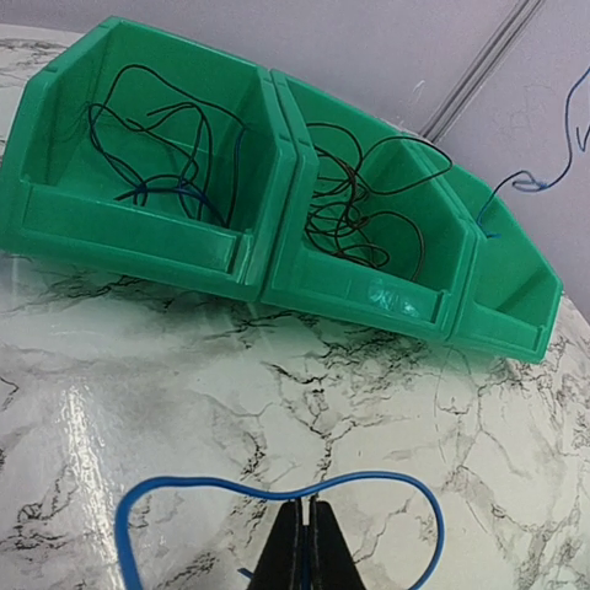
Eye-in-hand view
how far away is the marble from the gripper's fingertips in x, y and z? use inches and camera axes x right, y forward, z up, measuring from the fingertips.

(-3.7, 1.8, 0.8)

